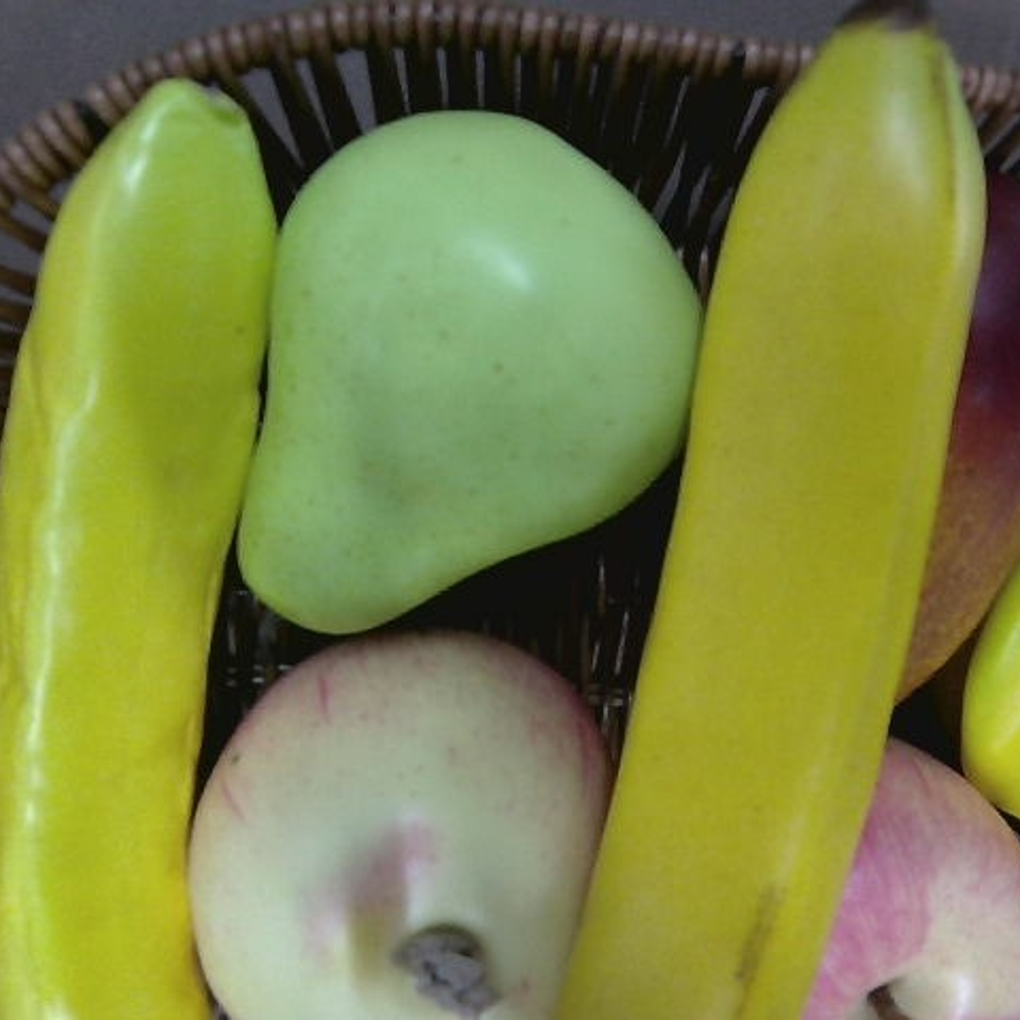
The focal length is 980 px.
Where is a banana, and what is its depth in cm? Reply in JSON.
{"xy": [853, 243], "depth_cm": 12.5}
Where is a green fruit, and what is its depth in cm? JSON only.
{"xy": [485, 330], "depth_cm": 13.1}
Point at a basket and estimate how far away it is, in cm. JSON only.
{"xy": [670, 107], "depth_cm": 17.0}
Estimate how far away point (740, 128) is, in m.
0.176
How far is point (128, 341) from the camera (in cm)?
14.1
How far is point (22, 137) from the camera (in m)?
0.148
